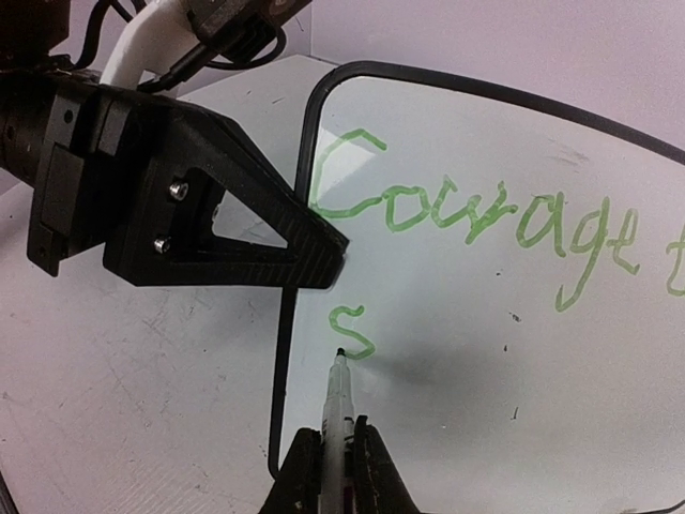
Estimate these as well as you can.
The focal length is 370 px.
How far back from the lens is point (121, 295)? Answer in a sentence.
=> Measured from the camera, point (121, 295) is 28.4 centimetres away.
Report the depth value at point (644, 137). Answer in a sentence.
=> Point (644, 137) has a depth from the camera of 10.0 centimetres.
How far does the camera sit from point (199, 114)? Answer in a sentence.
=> The range from the camera to point (199, 114) is 11.7 centimetres.
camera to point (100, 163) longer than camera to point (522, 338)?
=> no
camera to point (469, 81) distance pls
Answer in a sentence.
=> Point (469, 81) is at a depth of 11.1 centimetres.
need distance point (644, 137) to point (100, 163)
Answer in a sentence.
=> Measured point to point, point (644, 137) and point (100, 163) are 19.2 centimetres apart.
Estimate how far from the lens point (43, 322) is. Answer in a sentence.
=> The camera depth at point (43, 322) is 25.8 centimetres.
